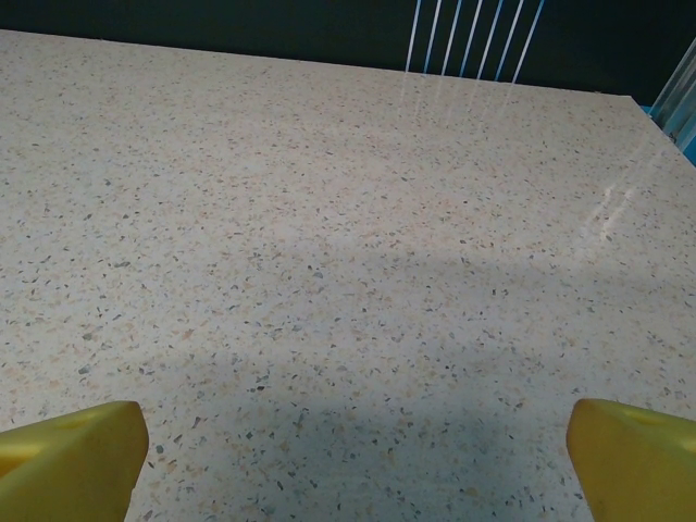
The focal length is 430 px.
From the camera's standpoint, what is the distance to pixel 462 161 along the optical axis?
31.5 cm

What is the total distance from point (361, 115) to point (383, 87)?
0.061 m

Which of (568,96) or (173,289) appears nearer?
(173,289)

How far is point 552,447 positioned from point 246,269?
0.538ft

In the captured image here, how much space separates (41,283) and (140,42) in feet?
1.042

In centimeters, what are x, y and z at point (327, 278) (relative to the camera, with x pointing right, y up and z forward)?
(-1.1, -0.7, 22.5)

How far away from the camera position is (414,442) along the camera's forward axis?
0.169 meters

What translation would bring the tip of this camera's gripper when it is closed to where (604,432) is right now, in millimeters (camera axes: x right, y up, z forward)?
(48, 2, -12)

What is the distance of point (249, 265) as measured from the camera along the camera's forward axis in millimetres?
226

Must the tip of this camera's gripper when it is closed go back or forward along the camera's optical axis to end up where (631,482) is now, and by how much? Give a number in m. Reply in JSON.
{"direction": "back", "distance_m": 0.019}

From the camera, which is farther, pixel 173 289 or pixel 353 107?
pixel 353 107

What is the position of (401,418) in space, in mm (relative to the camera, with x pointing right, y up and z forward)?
(22, -63, 176)

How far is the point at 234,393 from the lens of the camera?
0.580 feet

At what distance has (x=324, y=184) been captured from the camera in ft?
0.923

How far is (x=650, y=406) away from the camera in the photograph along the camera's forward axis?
18.9 centimetres

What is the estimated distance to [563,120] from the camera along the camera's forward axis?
37.9 cm

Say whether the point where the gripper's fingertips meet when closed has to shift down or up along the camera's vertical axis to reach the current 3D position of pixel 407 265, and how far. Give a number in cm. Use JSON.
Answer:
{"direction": "up", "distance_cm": 3.4}

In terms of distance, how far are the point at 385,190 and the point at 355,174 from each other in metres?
0.025

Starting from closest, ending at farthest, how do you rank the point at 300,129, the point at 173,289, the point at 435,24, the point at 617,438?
1. the point at 617,438
2. the point at 173,289
3. the point at 300,129
4. the point at 435,24

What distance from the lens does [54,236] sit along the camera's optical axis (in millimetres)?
228

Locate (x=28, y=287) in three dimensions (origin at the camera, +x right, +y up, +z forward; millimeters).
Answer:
(-155, -11, 204)

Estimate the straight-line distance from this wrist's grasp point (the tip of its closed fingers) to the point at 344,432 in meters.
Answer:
0.083

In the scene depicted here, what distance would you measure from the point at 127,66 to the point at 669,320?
448 mm

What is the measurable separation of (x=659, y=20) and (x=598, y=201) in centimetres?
22.9

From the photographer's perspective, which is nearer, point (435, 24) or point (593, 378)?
point (593, 378)

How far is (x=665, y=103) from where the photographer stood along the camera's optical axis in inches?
16.69

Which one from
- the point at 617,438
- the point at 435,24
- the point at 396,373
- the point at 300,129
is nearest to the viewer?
the point at 617,438
